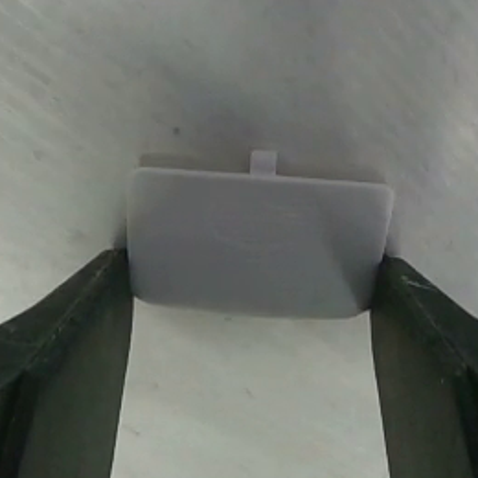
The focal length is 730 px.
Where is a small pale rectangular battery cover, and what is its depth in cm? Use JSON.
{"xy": [260, 238], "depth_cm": 13.5}
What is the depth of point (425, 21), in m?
0.116
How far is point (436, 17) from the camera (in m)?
0.115
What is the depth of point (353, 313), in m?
0.145
